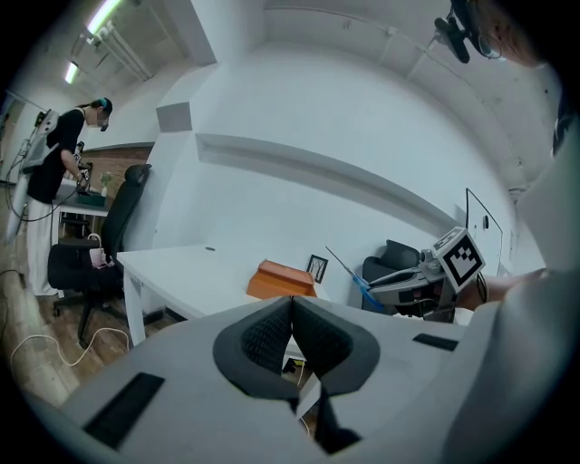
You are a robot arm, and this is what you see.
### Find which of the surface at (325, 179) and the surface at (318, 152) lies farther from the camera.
surface at (325, 179)

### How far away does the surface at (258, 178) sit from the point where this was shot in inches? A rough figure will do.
37

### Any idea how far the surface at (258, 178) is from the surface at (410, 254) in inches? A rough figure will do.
49

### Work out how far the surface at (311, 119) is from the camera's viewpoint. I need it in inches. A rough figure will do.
31

